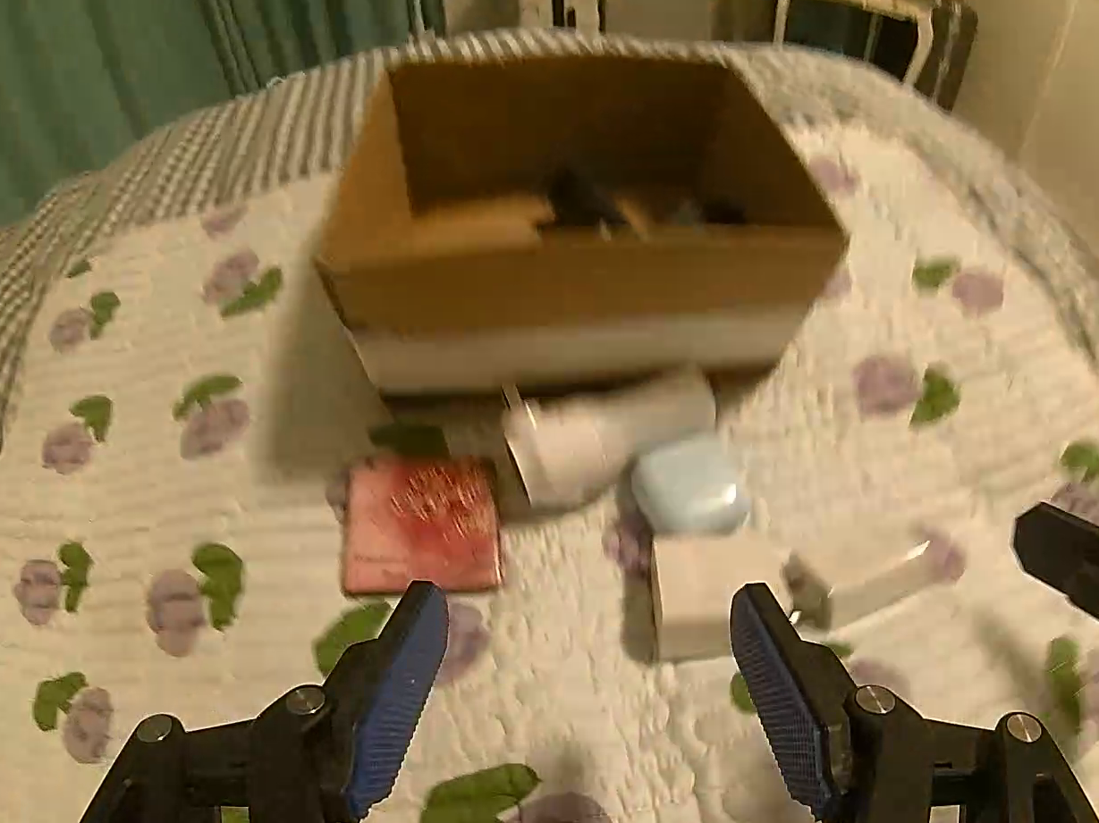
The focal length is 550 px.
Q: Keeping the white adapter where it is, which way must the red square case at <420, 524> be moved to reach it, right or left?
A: Right.
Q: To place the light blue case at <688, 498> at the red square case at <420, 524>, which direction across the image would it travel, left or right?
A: Left.
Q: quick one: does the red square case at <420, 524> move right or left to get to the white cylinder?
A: Right.
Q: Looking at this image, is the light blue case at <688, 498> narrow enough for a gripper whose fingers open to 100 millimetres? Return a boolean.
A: True
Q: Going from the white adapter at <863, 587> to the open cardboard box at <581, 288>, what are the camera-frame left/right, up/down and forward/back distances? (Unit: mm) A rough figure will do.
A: 113 millimetres to the left, then 118 millimetres up, then 10 millimetres forward.
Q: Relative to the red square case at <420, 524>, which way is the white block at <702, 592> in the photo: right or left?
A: Right.
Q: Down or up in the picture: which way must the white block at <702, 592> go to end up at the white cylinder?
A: Up.
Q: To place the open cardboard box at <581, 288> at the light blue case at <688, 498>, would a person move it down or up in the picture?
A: Down.
